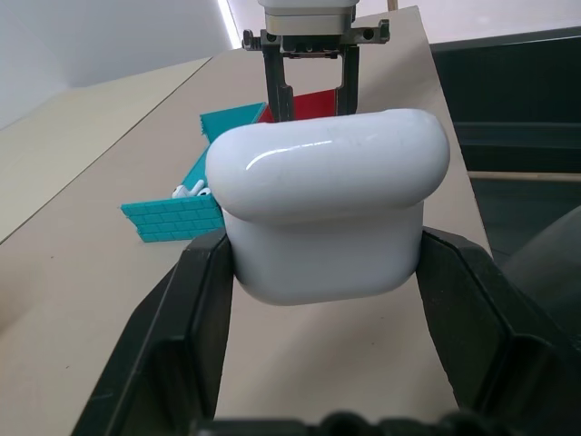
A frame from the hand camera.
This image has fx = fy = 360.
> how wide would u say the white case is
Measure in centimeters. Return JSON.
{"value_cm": 5}
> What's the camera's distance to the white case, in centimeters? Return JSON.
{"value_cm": 7}
